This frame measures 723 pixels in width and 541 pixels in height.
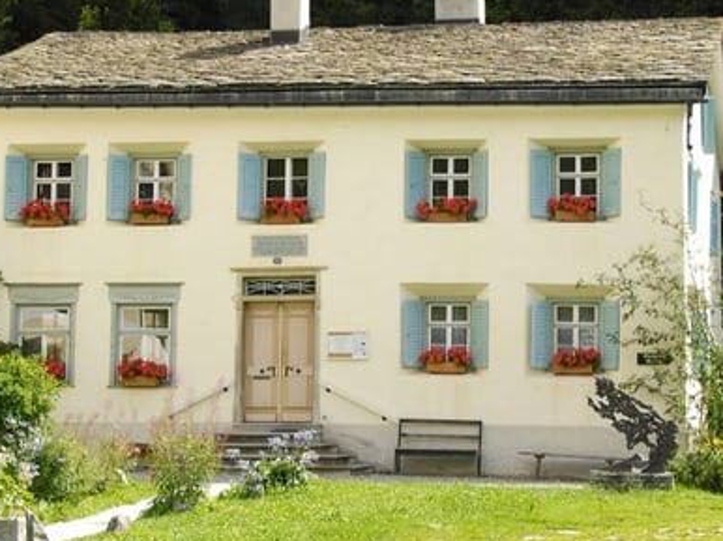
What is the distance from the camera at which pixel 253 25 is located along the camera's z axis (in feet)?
134

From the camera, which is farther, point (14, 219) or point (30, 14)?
point (30, 14)

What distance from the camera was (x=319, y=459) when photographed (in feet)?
84.2

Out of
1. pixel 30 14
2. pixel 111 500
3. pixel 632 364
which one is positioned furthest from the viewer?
pixel 30 14

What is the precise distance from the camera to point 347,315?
2638 centimetres

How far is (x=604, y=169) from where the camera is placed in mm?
25867

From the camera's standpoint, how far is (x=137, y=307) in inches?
1063

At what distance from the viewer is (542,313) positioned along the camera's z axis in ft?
84.6

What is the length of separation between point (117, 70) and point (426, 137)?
5.12 m

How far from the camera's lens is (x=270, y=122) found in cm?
2677

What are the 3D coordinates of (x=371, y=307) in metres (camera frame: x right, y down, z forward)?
(0.15, 0.55, 26.31)

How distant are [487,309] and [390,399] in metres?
1.92

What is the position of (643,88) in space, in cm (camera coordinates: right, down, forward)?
(397, -256, 2533)

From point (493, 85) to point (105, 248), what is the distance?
633 centimetres

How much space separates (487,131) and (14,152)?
23.8 feet

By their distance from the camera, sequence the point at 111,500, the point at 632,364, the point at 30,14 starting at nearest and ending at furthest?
the point at 111,500 < the point at 632,364 < the point at 30,14

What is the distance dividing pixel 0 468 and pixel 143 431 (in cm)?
681

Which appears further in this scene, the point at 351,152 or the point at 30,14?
the point at 30,14

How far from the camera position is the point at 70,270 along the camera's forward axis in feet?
89.0

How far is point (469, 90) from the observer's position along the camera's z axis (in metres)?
26.0

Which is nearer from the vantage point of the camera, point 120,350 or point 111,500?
point 111,500

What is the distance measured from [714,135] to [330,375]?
31.9ft

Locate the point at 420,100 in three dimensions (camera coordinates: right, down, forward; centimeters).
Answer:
(86, -247, 2608)
